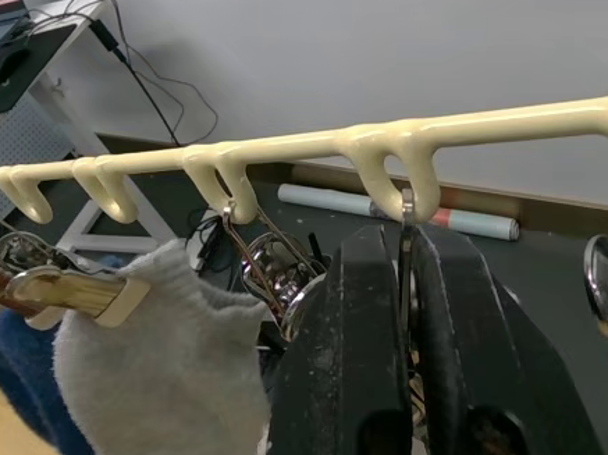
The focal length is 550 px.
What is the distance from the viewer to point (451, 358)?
65 mm

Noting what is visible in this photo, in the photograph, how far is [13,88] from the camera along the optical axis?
0.96 meters

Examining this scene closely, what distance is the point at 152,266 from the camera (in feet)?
0.65

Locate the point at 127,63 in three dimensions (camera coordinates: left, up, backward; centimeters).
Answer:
(35.5, 33.1, -110.6)

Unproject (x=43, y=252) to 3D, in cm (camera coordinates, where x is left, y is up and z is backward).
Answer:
(8.3, -0.8, -18.3)

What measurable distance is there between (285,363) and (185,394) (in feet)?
0.62

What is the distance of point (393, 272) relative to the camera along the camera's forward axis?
0.08m

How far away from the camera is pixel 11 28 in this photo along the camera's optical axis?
112.2 cm

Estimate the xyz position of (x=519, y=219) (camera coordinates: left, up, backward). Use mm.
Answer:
(-484, 18, -1189)

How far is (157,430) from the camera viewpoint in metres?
0.25

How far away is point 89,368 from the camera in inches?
7.99

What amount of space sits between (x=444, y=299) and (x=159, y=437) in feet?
0.71

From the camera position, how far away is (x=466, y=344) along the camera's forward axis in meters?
0.07

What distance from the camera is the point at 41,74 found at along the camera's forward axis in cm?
96.3

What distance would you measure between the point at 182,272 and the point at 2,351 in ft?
0.30

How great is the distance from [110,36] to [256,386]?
98.8 centimetres

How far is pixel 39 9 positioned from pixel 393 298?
1.33 metres
